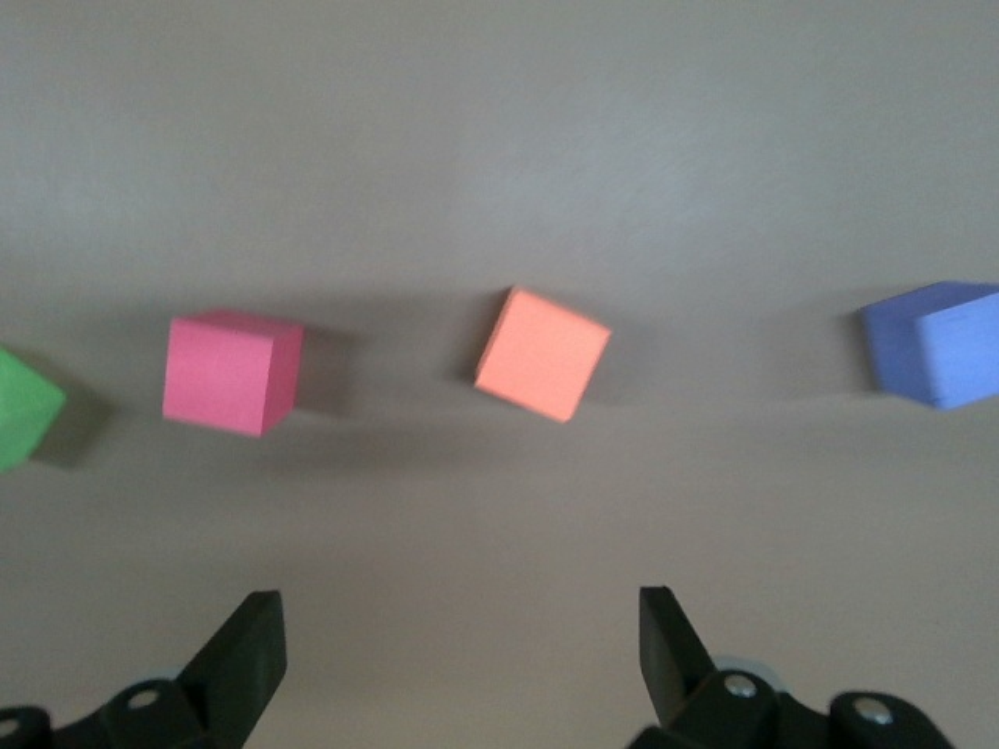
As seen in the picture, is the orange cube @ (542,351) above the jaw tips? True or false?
true
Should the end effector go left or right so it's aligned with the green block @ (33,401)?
left
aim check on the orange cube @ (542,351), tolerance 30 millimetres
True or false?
false
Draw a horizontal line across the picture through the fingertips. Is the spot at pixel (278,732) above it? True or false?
false
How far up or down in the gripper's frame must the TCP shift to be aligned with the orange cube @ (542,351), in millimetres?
up 53 millimetres
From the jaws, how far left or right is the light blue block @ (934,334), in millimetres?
right 264 millimetres
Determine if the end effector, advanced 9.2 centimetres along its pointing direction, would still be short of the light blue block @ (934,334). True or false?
true
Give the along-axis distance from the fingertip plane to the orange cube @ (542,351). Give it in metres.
0.189 metres
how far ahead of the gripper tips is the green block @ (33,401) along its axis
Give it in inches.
8.9 inches
